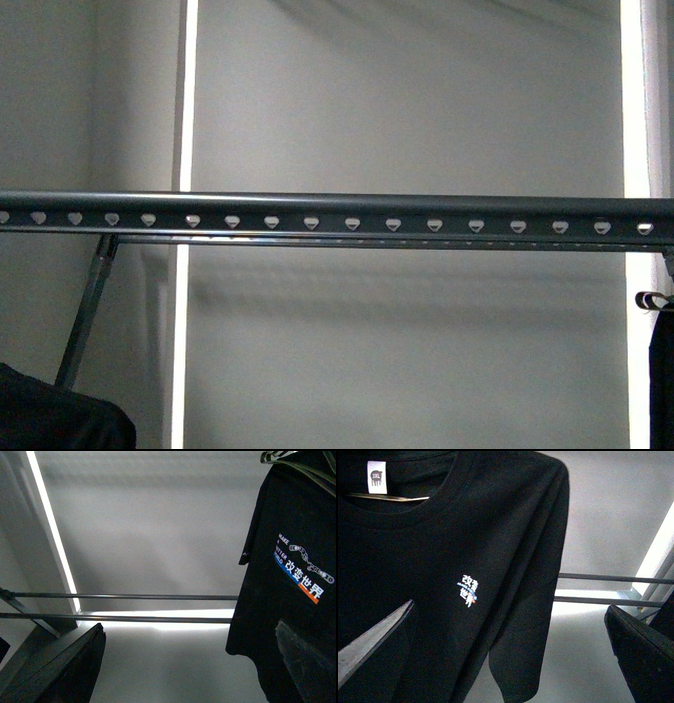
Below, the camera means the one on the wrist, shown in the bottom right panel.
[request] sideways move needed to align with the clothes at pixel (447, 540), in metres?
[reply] My estimate is 0.054 metres to the left.
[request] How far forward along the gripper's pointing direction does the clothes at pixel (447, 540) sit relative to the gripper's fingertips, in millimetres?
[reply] Roughly 163 millimetres.
